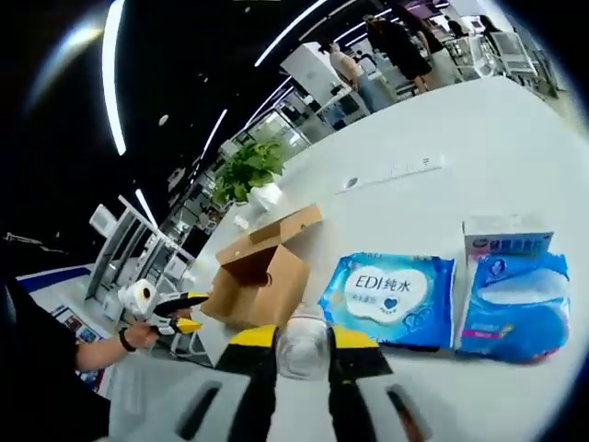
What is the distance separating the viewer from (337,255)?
0.368 meters

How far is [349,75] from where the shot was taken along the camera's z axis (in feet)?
5.812

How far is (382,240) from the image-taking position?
30.9cm

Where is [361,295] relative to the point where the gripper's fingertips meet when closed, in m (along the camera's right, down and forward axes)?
(0.061, 0.017, 0.100)

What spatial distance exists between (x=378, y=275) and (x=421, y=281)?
0.194 ft

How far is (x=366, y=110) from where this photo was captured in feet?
8.149

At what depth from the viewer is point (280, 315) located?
309 millimetres

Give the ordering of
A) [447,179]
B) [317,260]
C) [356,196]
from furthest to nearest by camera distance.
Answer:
[356,196] → [317,260] → [447,179]

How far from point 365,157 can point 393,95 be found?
2831mm

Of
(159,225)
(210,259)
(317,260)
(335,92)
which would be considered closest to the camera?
(317,260)

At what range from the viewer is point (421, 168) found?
1.096 ft

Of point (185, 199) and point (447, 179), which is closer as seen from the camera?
point (447, 179)

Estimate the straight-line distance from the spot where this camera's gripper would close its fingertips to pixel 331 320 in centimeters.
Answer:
11.9

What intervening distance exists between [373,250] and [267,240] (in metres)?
0.364

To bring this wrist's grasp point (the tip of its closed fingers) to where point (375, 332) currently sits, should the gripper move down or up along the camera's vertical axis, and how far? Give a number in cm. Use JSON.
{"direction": "down", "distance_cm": 4.9}

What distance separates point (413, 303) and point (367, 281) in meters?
0.072

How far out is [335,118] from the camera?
3.631 m

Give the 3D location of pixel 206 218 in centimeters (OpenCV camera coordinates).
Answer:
(-290.6, -55.5, 530.7)

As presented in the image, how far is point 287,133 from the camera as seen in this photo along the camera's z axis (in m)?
5.389

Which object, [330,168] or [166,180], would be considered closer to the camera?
[330,168]

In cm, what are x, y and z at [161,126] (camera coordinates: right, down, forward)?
(-250.1, -195.3, 231.3)

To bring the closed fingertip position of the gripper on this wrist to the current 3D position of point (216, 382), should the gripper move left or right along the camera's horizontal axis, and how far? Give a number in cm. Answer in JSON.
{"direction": "left", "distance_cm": 4.1}

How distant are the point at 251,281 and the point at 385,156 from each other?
0.517 m

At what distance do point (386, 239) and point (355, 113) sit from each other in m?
4.291

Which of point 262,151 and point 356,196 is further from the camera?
point 262,151

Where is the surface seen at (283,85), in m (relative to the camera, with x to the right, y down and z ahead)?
(-0.582, -4.582, 4.499)

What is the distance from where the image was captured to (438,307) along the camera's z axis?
151 mm
